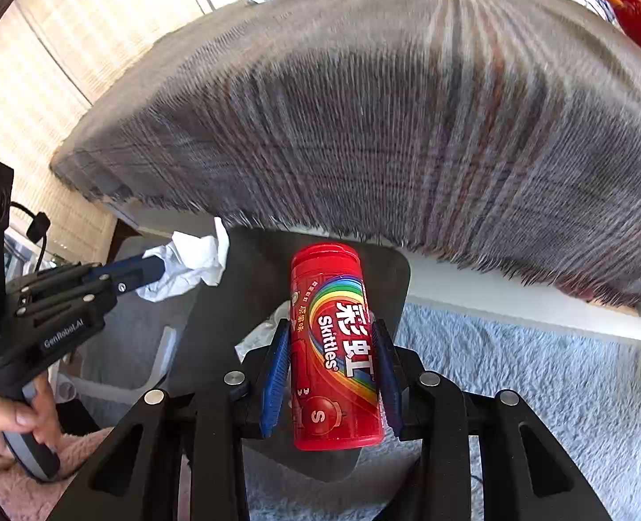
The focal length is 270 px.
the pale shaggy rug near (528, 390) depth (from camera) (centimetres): 29.5
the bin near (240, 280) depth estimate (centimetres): 24.5
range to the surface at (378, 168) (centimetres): 13.6
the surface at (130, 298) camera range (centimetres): 59.3
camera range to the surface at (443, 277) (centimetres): 34.3
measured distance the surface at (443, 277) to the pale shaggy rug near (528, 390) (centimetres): 24.1
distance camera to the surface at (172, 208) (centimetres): 29.6
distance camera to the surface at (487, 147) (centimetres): 9.5
